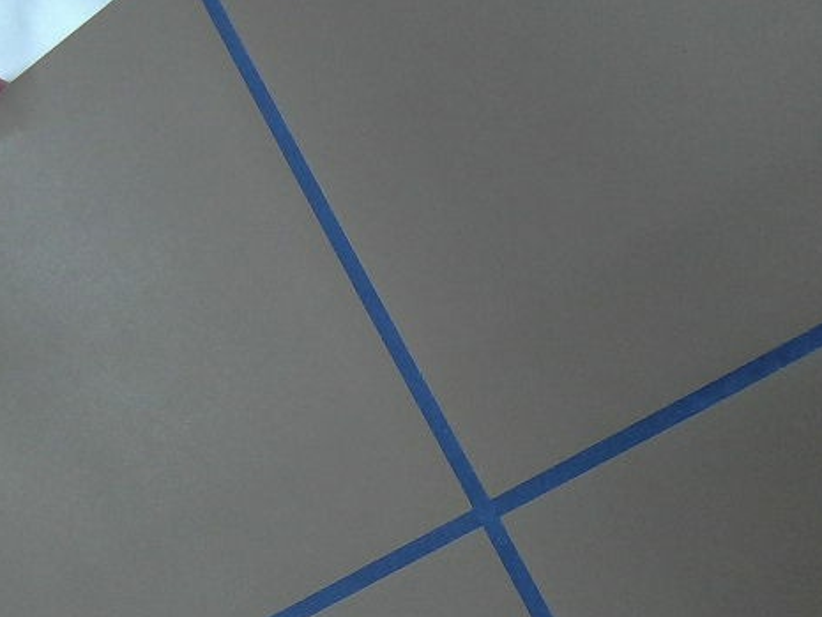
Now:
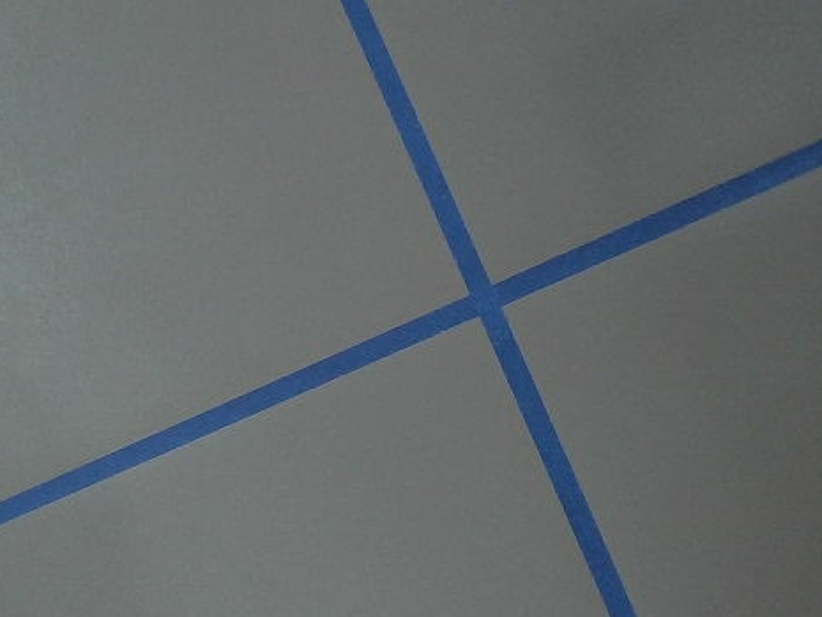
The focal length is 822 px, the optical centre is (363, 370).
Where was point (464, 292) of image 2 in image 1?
[468, 506]
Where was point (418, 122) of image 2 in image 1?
[419, 373]
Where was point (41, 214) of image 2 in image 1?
[141, 463]
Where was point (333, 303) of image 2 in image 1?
[366, 521]
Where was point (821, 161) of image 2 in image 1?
[745, 384]
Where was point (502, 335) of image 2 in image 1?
[503, 540]
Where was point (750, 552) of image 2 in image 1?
out of view
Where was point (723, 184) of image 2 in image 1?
[667, 407]
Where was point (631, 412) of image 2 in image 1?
[615, 600]
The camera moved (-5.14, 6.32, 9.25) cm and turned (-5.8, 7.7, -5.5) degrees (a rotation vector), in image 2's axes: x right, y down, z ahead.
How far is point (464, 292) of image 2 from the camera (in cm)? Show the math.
In image 1: (468, 506)
Lens distortion: small
With the camera's turn undone = (468, 506) rotated by (5.8, -7.7, 5.5) degrees = (347, 425)
Disparity in y = 425 - 292 = 133 px
Pixels from centre = 425 - 370 = 55 px
Depth = (focal length × move down - pixels from centre × move ahead) / disparity = (822 × 6.32 - 55 × 9.25) / 133 = (5195.04 - 508.75) / 133 = 4686.29 / 133 = 35.2 cm
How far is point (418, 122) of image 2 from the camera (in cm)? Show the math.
In image 1: (419, 373)
Lens distortion: small
With the camera's turn undone = (419, 373) rotated by (5.8, -7.7, 5.5) degrees = (312, 290)
Disparity in y = 290 - 122 = 168 px
Pixels from centre = 290 - 370 = -80 px
Depth = (focal length × move down - pixels from centre × move ahead) / disparity = (822 × 6.32 - (-80) × 9.25) / 168 = (5195.04 - (-740)) / 168 = 5935.04 / 168 = 35.3 cm
